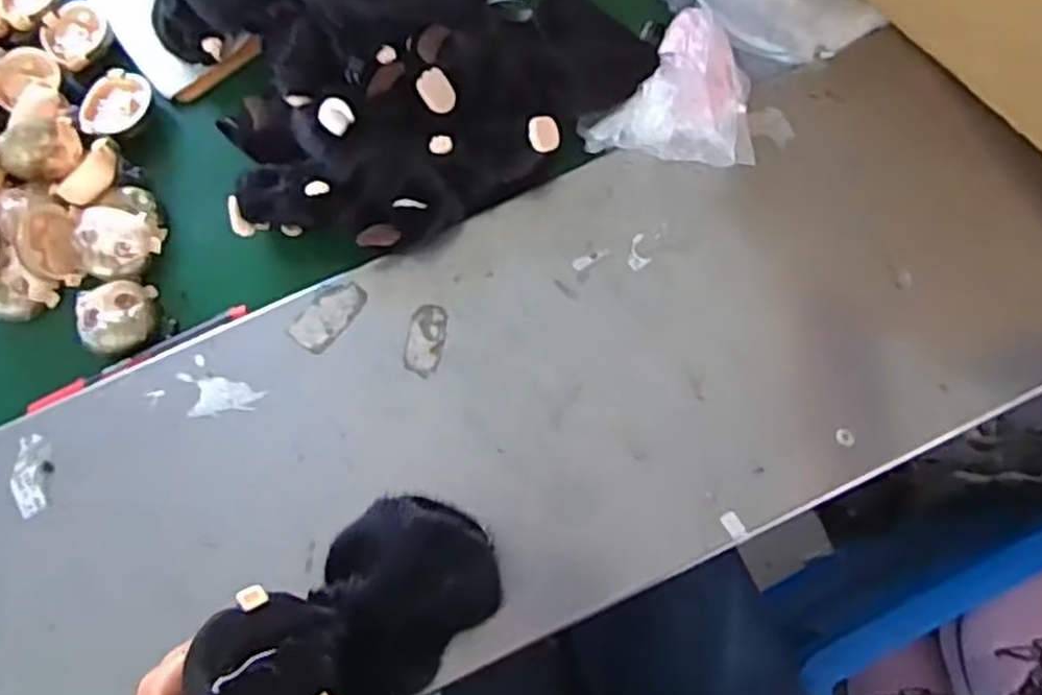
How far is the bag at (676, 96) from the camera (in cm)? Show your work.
Edge pixels: (582, 134), (751, 134)
Actual size ≈ 10.4 cm
Size in the image = 751 − 582 = 169 px
Focal length ≈ 810 px
Distance = focal length × actual size / size in the image = 810 × 10.4 / 169 = 49.8 cm
